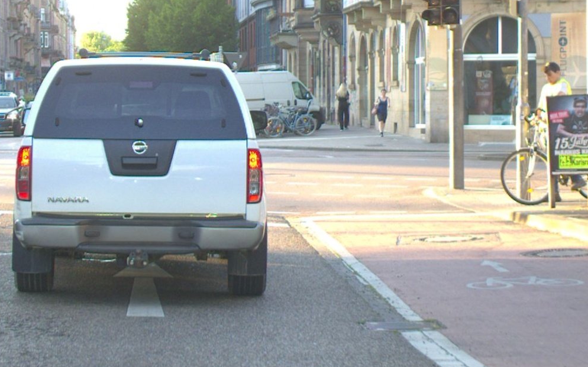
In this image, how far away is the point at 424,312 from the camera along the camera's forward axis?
14420 millimetres

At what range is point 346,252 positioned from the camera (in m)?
19.4

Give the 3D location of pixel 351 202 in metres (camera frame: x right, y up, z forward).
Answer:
(0.76, -0.25, 26.62)

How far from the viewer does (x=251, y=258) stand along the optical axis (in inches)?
579

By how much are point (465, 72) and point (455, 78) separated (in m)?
0.40

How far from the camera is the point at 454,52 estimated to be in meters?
60.7

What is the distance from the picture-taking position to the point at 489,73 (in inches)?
2616

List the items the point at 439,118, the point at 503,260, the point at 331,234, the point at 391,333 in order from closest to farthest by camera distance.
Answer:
the point at 391,333
the point at 503,260
the point at 331,234
the point at 439,118

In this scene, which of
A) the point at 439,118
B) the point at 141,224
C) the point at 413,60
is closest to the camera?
the point at 141,224

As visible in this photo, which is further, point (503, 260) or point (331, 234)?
point (331, 234)

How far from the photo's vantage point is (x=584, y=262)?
17.4m

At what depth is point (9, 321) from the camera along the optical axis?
13.4 m

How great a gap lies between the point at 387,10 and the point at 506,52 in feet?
36.4

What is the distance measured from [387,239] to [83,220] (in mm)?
6785

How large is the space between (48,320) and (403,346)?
8.24ft

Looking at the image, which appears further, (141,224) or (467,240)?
(467,240)

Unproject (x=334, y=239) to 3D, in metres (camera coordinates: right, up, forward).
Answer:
(0.42, -0.57, 20.95)

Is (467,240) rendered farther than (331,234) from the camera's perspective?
No

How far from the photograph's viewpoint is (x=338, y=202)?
87.2 feet

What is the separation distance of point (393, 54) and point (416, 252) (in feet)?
182

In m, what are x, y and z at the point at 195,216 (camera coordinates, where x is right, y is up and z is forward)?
(-0.69, -0.23, 14.15)

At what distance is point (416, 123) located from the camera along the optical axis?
67554 mm

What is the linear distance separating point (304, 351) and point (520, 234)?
851 cm
